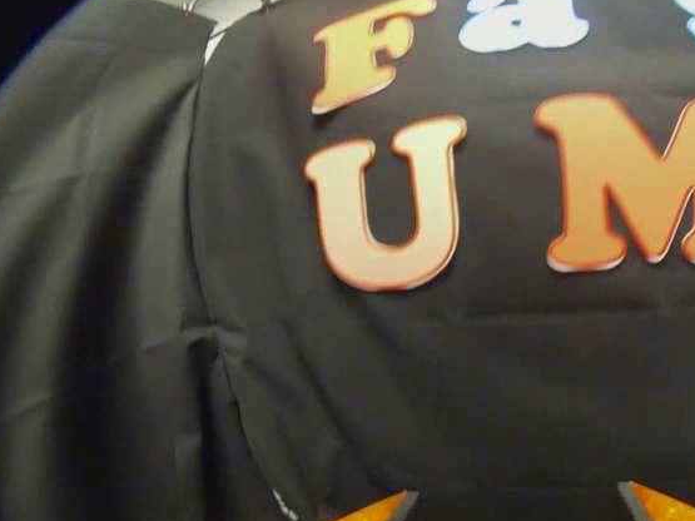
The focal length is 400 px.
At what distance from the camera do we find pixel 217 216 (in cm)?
90.6

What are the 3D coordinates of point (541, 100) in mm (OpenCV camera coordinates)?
(287, -323, 576)

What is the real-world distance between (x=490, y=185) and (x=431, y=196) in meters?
0.10

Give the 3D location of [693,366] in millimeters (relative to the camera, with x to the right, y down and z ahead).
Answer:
(542, 186, 448)

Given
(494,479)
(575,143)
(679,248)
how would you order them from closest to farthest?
(679,248), (575,143), (494,479)

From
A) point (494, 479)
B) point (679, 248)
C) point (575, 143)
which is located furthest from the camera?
point (494, 479)

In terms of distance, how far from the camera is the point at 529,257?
59.1cm

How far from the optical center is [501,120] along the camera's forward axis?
61.1 centimetres

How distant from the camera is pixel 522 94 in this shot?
594 mm

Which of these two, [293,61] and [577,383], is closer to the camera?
[577,383]

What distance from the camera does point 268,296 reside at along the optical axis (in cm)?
87.6

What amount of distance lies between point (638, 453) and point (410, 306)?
1.729 ft

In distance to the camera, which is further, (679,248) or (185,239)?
(185,239)

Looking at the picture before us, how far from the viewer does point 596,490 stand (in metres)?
0.53

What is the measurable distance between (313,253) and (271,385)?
0.34 meters

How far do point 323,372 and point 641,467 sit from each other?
0.68 meters

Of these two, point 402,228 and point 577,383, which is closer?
point 577,383

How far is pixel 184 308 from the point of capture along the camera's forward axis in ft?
2.71

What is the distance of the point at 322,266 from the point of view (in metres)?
0.81

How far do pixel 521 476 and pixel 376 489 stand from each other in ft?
1.19

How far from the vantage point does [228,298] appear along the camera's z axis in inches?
34.08

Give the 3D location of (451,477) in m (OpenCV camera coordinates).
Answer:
(0.177, 0.504, 0.693)

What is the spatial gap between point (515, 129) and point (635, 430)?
638 millimetres
